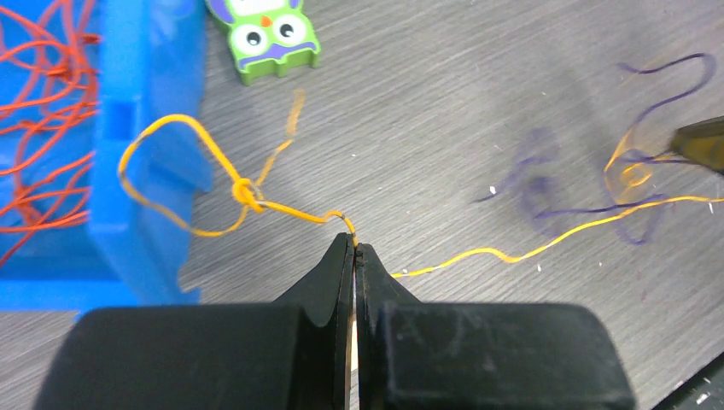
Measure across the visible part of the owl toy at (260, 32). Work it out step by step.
Physical span ≈ 4.6 cm
Edges: (228, 42), (308, 20)
Span in pixels = √((308 − 228)² + (42 − 20)²) = 83 px
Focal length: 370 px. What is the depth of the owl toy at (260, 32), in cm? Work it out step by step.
Distance = focal length × physical span ÷ span in pixels = 370 × 4.6 ÷ 83 = 20.5 cm
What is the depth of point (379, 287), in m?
0.093
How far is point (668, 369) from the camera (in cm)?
26.3
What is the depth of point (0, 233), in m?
0.184
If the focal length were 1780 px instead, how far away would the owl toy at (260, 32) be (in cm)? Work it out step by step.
Distance = focal length × physical span ÷ span in pixels = 1780 × 4.6 ÷ 83 = 98.7 cm
